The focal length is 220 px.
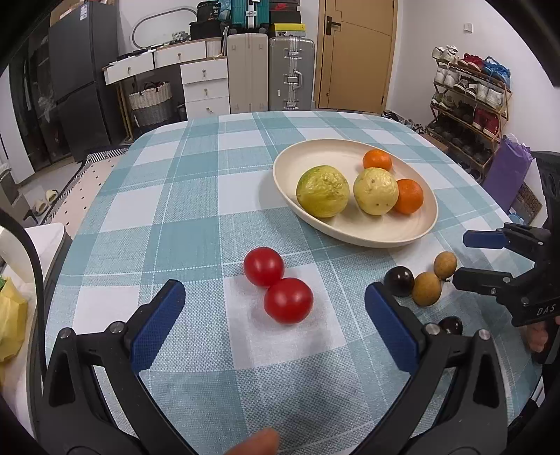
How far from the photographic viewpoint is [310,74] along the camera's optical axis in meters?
1.481

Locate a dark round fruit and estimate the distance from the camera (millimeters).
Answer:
(398, 281), 170 millimeters

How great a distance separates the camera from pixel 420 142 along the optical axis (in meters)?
0.468

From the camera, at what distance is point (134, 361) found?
0.172ft

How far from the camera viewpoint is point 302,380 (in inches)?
5.03

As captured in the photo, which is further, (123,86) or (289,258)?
(123,86)

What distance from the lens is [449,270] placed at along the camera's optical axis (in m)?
0.168

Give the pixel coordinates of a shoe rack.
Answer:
[469, 105]

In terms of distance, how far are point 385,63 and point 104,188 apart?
303.3 centimetres

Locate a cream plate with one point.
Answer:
(354, 235)

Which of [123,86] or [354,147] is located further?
[123,86]

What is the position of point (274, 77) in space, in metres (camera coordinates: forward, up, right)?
(1.523, 1.188, 0.001)

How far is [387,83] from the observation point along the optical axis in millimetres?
2103

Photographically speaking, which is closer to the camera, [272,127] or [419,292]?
[419,292]

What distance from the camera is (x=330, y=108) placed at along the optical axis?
2327 mm

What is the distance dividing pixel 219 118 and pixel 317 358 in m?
0.561

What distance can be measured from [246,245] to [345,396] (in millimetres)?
175

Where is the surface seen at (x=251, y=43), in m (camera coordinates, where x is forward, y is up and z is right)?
(1.303, 1.421, -0.185)

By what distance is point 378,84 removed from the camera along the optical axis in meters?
2.120

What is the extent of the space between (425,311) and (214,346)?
19.3 cm
